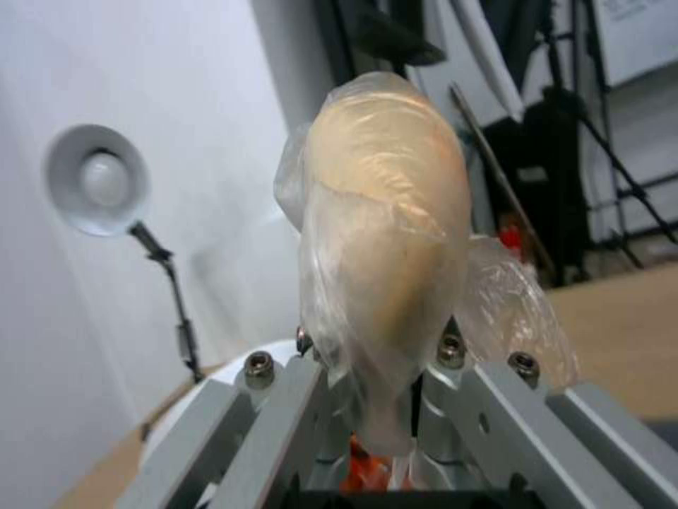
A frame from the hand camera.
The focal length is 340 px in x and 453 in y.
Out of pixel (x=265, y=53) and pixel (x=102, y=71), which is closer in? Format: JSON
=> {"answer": "pixel (x=265, y=53)"}
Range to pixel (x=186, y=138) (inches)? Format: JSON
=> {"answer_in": 30.5}
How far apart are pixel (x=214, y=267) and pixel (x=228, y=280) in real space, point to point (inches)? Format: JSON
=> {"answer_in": 1.8}
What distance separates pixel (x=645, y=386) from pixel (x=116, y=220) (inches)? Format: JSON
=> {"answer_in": 27.3}
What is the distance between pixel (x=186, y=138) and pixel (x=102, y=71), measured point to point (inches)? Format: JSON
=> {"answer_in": 10.9}
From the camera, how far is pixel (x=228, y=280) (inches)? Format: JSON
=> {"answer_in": 33.0}
